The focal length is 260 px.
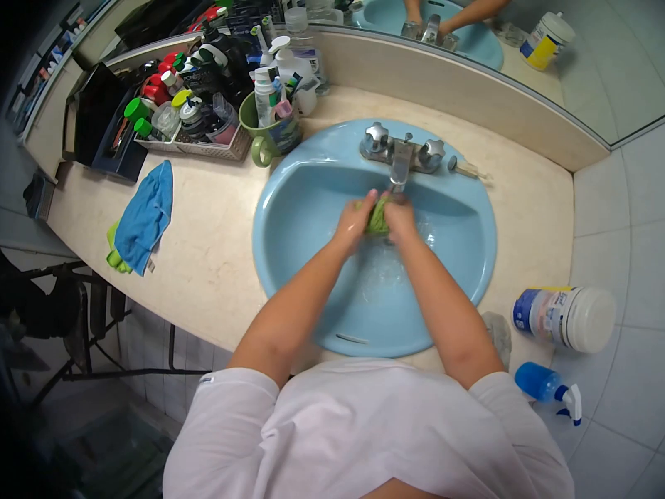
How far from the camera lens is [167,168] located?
500 millimetres

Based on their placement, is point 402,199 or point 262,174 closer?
point 402,199

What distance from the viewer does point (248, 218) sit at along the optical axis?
0.482 m

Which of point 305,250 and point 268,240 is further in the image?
point 305,250

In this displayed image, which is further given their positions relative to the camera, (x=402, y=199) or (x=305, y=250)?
(x=305, y=250)

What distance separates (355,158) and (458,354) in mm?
370

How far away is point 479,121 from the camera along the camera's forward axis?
1.459ft

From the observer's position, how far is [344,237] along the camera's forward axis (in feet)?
1.376

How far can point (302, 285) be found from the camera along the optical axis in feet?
1.158

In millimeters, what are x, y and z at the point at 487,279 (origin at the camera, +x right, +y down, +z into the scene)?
(292, 60, 419)

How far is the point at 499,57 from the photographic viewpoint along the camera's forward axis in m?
0.463

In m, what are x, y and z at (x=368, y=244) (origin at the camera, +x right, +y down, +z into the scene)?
(0.079, -0.012, 0.559)

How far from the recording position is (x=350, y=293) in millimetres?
546

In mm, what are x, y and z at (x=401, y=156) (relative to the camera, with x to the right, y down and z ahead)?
(109, -152, 385)

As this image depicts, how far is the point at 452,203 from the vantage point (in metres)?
0.454

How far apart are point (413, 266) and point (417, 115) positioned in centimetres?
33.1

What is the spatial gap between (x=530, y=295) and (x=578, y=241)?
267 millimetres

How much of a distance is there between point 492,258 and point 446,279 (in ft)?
0.498

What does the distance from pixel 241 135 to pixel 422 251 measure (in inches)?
15.87

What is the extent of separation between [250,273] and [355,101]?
0.413 m

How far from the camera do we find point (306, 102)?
45.7cm
